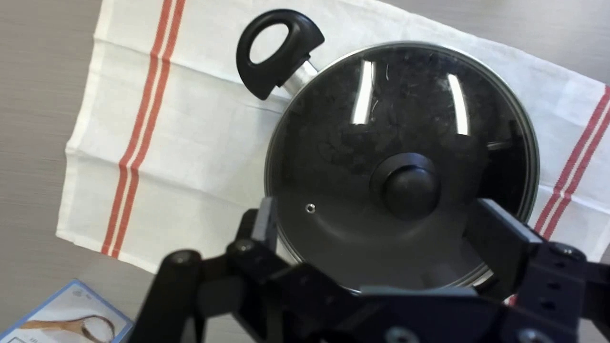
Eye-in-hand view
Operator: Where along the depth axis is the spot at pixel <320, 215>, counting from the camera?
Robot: Roughly 35.7 centimetres.
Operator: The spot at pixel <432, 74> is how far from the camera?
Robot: Roughly 31.4 centimetres.
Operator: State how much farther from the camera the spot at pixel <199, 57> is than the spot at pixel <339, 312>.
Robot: Roughly 35.1 centimetres.
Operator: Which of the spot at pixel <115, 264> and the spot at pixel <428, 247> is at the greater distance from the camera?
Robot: The spot at pixel <115, 264>.
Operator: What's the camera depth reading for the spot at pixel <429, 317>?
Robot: Roughly 8.8 centimetres.
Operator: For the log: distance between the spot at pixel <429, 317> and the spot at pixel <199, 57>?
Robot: Roughly 42.0 centimetres.
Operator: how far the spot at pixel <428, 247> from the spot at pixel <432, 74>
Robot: Roughly 17.0 centimetres.
